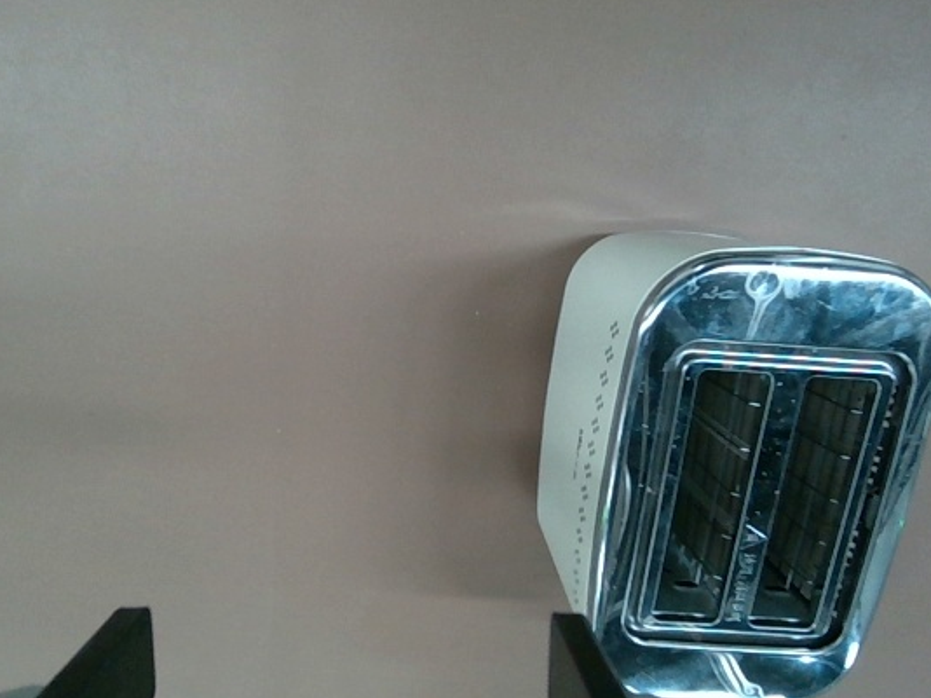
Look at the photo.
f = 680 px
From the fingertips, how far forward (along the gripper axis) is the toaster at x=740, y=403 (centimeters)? about 18.5 centimeters
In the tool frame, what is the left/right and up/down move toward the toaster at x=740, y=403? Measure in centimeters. right 18.7 centimeters / up 2.7 centimeters
